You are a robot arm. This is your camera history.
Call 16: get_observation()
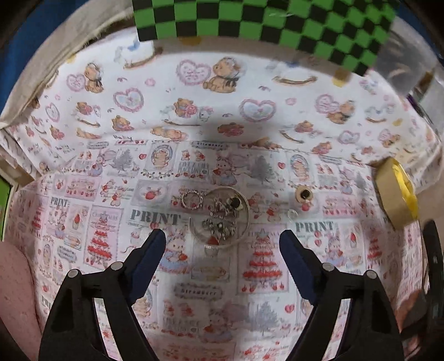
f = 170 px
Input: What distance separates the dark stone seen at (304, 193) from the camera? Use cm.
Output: About 18.5 centimeters.
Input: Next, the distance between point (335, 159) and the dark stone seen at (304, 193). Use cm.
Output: About 9.0 centimeters.
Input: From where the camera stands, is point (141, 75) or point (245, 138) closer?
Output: Point (141, 75).
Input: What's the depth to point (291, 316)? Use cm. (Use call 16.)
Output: About 12.3 centimeters.
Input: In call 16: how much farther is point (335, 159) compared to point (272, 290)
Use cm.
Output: About 7.3 centimeters.
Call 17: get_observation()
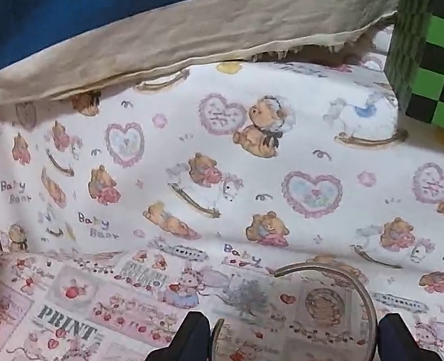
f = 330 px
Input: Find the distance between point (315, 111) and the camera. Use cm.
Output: About 17.5 centimeters.
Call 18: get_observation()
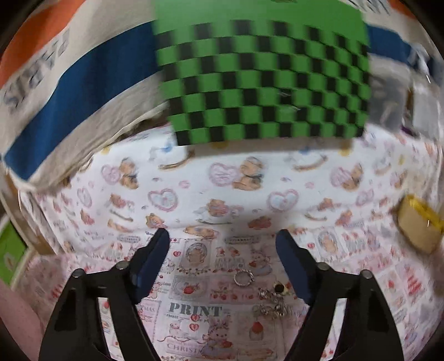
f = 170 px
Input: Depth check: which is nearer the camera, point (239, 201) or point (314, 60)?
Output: Point (314, 60).
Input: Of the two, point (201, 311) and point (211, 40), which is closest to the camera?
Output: Point (211, 40).
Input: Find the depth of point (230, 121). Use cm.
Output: About 11.6 centimeters.
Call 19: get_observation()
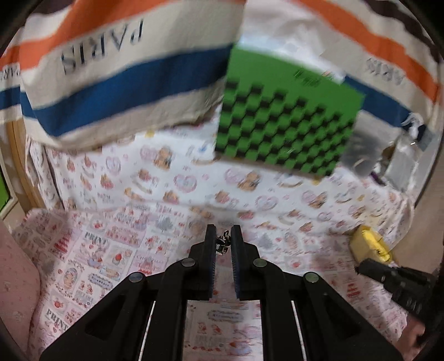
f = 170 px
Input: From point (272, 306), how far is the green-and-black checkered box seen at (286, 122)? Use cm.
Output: About 17.9 centimeters.
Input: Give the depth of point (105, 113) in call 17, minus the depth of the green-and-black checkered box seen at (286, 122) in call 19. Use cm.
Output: 4.9 centimeters.
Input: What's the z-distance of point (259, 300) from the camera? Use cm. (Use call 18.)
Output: About 14.0 centimeters.
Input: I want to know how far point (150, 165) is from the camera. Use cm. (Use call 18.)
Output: About 16.1 centimeters.
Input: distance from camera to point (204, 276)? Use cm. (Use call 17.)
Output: About 23.3 centimeters.
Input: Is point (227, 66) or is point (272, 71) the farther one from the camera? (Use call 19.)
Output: Point (227, 66).
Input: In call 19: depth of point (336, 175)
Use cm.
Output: About 23.3 centimeters.
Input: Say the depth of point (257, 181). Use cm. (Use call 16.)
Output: About 18.8 centimeters.
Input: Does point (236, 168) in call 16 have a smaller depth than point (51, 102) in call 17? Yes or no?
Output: Yes.
